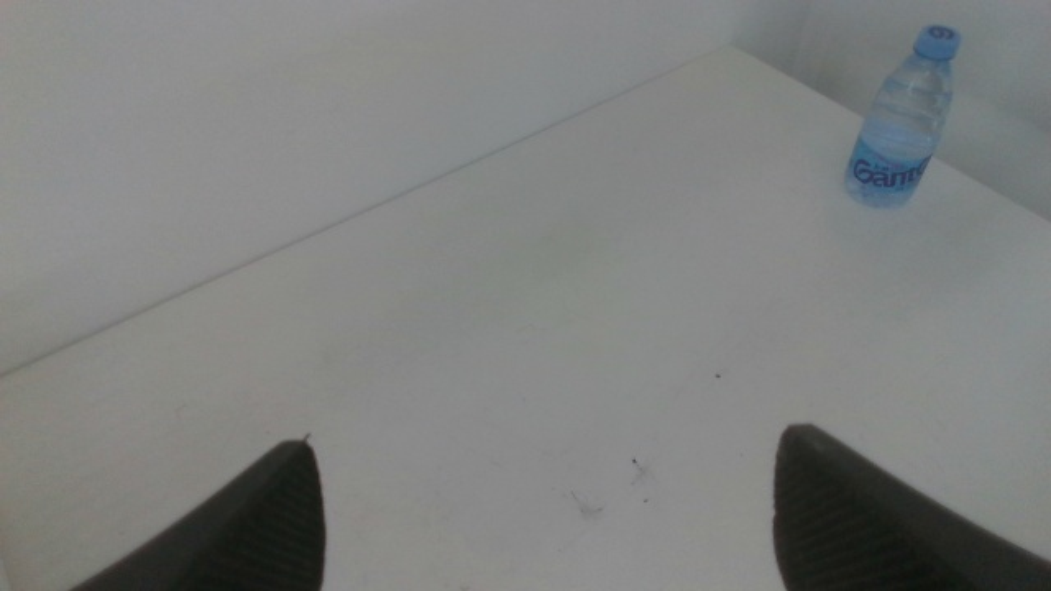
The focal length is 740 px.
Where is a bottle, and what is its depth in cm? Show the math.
Location: (899, 137)
Opposite edges: (873, 100), (941, 130)
Size in the image = √((941 - 873)² + (130 - 100)²) = 74 px
Actual size ≈ 6.3 cm
Depth = focal length × actual size / size in the image = 740 × 6.3 / 74 = 63.0 cm
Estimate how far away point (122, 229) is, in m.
0.581
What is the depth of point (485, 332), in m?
0.609
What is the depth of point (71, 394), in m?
0.587
